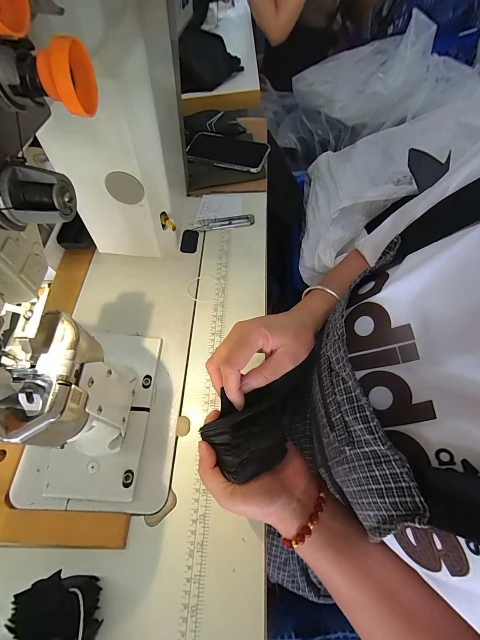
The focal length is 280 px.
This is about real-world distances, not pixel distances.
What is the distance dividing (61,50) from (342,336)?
221mm

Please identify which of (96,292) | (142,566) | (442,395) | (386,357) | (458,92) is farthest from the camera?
(458,92)

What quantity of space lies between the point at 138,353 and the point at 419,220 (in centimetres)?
35.9

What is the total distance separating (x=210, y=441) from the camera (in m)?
0.27

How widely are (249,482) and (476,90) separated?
3.433 ft

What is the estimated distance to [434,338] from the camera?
20.4cm

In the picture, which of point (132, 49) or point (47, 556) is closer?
point (132, 49)

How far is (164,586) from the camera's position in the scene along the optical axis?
29.1 cm

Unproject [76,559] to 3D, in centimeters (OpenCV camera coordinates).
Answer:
(-17.5, 25.7, 30.1)

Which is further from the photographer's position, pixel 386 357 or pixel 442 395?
pixel 386 357

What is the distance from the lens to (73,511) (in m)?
0.32

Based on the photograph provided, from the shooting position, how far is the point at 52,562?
0.30 metres

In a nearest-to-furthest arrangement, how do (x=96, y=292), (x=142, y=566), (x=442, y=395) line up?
(x=442, y=395)
(x=142, y=566)
(x=96, y=292)

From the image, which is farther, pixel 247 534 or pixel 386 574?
pixel 247 534

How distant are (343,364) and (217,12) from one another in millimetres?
1351

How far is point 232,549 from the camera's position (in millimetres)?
299

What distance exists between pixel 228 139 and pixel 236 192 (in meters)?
0.13

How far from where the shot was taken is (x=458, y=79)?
0.78 m

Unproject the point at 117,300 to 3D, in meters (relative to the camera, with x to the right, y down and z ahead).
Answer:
(-0.189, -0.030, 0.435)

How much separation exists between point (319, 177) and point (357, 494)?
62.0 centimetres

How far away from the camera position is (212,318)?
42.9 centimetres

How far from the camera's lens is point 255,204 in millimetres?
521

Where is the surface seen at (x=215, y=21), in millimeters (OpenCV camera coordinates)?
(-85, -1030, 970)
